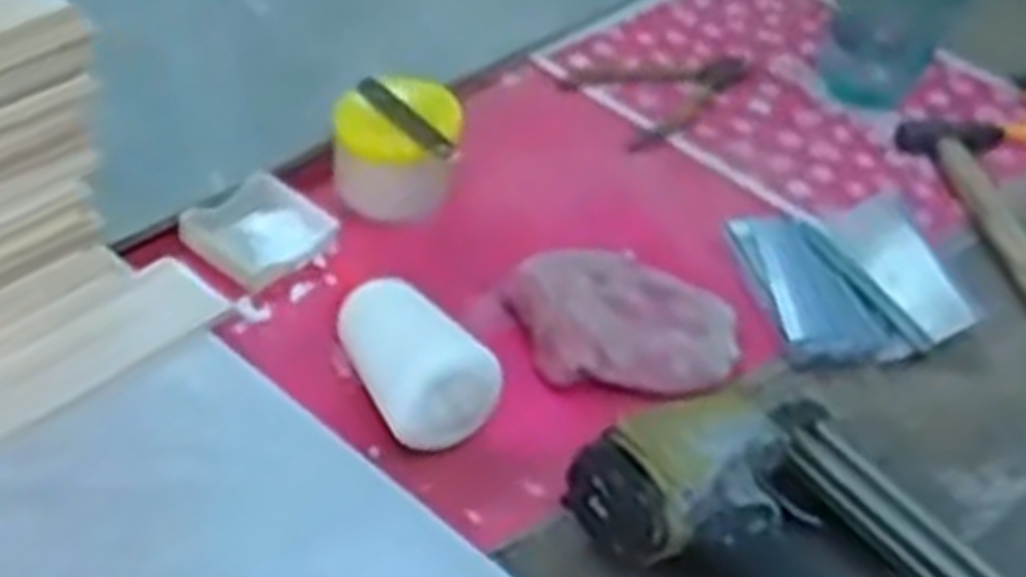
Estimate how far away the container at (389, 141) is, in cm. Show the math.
Edges: (397, 77), (397, 224)
Actual size ≈ 9.4 cm
Apparent size = 224 - 77 = 147 px
Focal length ≈ 1360 px
Depth = focal length × actual size / apparent size = 1360 × 9.4 / 147 = 87.0 cm
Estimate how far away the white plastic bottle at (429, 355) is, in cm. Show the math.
Edges: (365, 281), (463, 444)
Actual size ≈ 10.2 cm
Apparent size = √((463 - 365)² + (444 - 281)²) = 190 px
Depth = focal length × actual size / apparent size = 1360 × 10.2 / 190 = 73.0 cm
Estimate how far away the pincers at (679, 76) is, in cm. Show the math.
Edges: (557, 84), (750, 72)
Actual size ≈ 14.2 cm
Apparent size = √((750 - 557)² + (84 - 72)²) = 193 px
Depth = focal length × actual size / apparent size = 1360 × 14.2 / 193 = 100.1 cm
